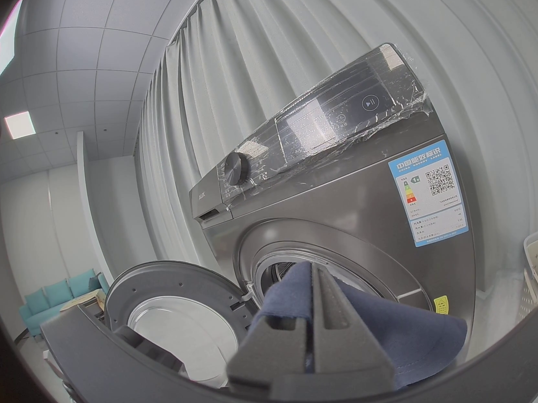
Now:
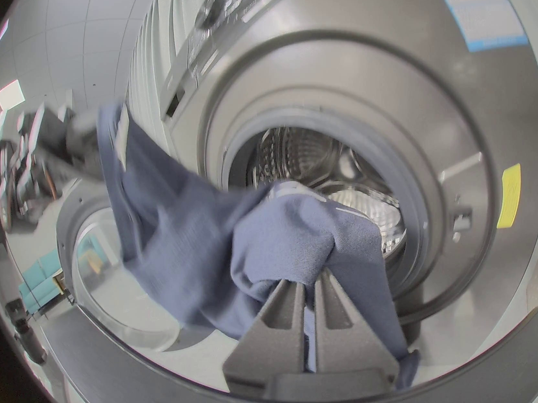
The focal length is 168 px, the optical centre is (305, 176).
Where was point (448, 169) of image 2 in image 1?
[402, 294]
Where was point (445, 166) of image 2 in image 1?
[400, 293]
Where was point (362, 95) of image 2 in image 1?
[350, 257]
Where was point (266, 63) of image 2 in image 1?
[287, 225]
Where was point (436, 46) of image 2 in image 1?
[393, 241]
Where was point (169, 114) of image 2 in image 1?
[202, 218]
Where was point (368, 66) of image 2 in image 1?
[353, 245]
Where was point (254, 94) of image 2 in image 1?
[280, 239]
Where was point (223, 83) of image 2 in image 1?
[254, 225]
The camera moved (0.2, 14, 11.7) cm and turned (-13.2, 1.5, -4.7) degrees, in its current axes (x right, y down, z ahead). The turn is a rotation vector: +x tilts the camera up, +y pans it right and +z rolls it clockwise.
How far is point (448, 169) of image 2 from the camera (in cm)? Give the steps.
Match in image 1: (402, 294)
Lens distortion: too large to triangulate
Estimated depth ≈ 11.6 cm
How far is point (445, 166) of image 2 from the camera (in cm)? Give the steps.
Match in image 1: (400, 293)
Lens distortion: too large to triangulate
Estimated depth ≈ 11.7 cm
